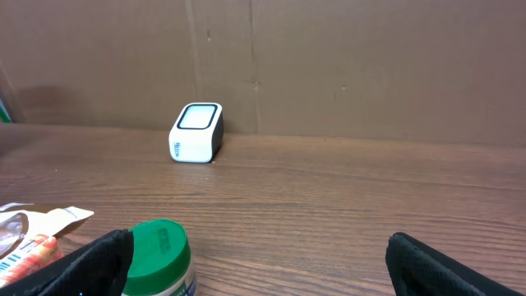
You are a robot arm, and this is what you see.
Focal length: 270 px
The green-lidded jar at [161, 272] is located 156mm from the end effector's fingertips.
